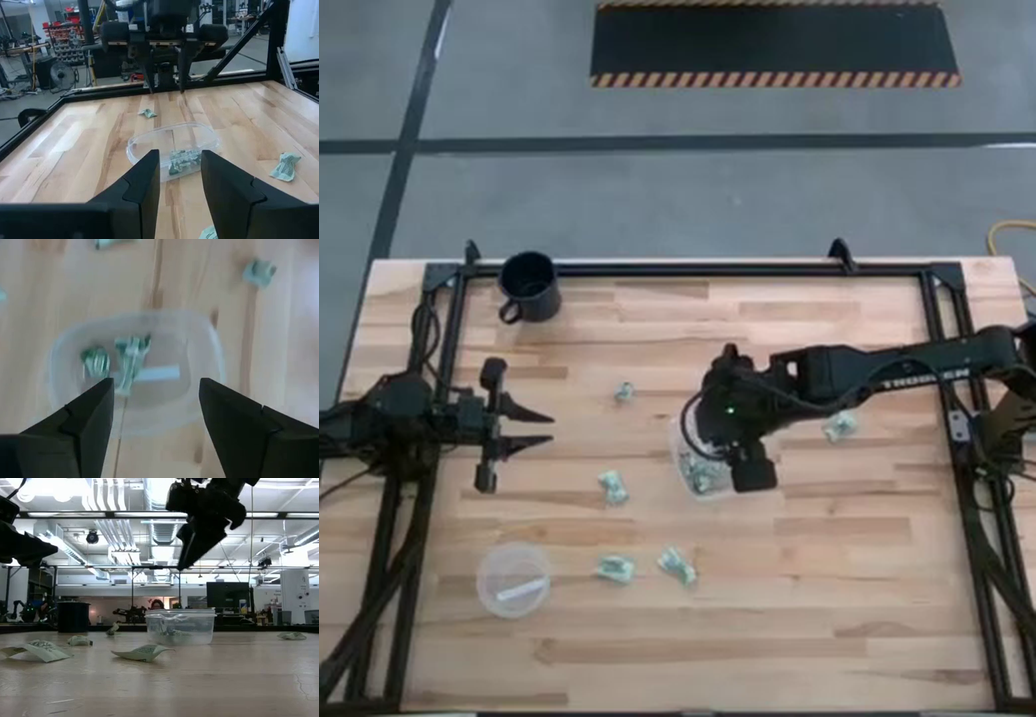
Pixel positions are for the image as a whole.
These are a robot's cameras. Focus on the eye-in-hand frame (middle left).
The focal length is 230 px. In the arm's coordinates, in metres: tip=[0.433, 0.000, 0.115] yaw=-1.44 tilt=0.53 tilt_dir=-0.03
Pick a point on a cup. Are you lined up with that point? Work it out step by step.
Cup: at (159, 405)
Going straight down, the gripper lands at: (140, 389)
Error right in the image ~ 0.020 m
Error up in the image ~ -0.017 m
Image right, in the arm's axes = (cos(yaw), sin(yaw)) = (cos(-1.44), sin(-1.44)) = (0.130, -0.991)
Image up, in the arm's axes = (-sin(yaw), cos(yaw)) = (0.991, 0.130)
Move = error right * image right + error up * image up = 0.020 * (0.130, -0.991) + (-0.017) * (0.991, 0.130) = (-0.014, -0.022) m
Target = tip + move = (0.433, 0.000) + (-0.014, -0.022) = (0.419, -0.022) m
Length of the move = sqrt((-0.014)**2 + (-0.022)**2) = 0.026 m
Lined up (within 0.02 m)? 0.026 >= 0.02, so no
